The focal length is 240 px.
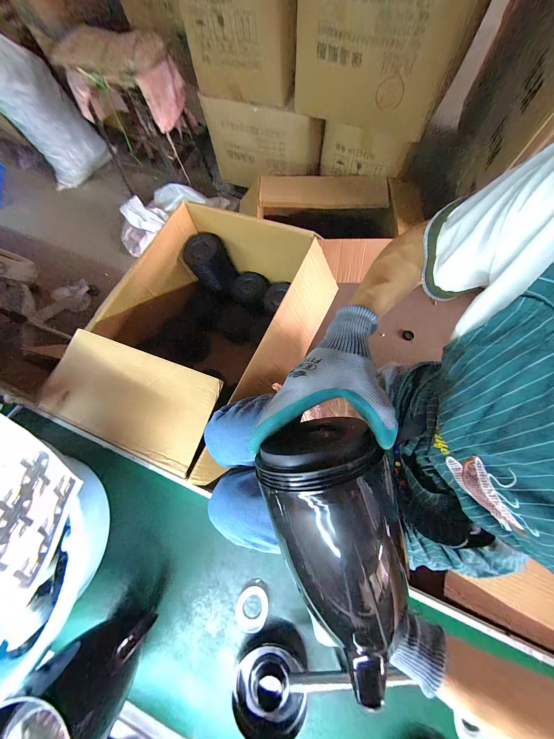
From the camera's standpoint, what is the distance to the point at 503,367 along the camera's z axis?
0.693 ft

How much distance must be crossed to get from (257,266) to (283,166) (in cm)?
103.4

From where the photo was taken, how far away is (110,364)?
541mm

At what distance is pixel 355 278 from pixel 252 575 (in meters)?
1.331

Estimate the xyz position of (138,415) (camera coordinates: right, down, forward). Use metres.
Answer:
(-0.297, 0.098, 0.506)

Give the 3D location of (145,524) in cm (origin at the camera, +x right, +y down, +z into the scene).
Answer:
(-26.2, 31.0, 47.2)

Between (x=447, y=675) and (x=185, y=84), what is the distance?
7.922 ft

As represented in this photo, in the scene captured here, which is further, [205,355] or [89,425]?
[205,355]

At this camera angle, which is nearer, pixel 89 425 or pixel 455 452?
pixel 455 452

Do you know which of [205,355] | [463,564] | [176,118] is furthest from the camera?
[176,118]

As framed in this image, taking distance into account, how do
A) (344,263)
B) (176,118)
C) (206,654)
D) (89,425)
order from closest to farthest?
1. (206,654)
2. (89,425)
3. (344,263)
4. (176,118)

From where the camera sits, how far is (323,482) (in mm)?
179

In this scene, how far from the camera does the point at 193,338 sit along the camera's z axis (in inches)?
32.91

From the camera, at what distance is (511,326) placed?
0.203 metres

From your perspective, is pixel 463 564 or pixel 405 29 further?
pixel 405 29

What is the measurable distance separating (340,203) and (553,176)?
1.344 metres

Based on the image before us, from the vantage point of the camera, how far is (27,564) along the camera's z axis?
380mm

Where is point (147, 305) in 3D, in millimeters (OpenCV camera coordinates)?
(-398, -198, 727)

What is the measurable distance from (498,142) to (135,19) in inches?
90.59

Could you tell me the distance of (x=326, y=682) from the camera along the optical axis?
0.348 m

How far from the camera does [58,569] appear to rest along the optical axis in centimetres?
41.1

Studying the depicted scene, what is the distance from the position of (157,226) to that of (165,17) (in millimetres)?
1107

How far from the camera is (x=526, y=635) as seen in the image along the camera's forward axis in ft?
1.391
